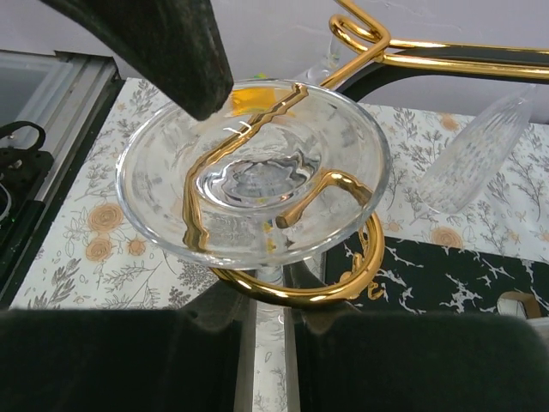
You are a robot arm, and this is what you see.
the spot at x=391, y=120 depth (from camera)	0.525 m
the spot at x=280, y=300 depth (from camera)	0.084 m
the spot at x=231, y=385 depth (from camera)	0.063 m
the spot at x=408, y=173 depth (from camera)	0.464 m
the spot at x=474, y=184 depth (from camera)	0.303 m
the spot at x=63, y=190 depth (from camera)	0.404 m
